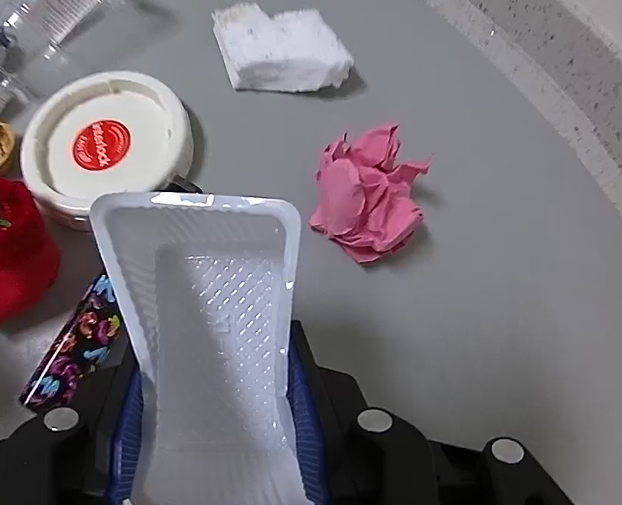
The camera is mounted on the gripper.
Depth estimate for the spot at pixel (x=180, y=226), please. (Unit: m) It's 0.100 meters away.
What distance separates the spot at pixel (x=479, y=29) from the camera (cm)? About 30.1 centimeters from the camera.
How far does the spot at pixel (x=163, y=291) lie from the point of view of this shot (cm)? It's about 10.3 centimeters away.
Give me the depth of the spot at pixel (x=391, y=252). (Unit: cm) The spot at pixel (x=391, y=252) sits about 21.5 centimeters away.
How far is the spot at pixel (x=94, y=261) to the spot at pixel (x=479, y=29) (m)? They're about 0.312 meters apart.
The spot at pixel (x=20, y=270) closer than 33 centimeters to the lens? Yes
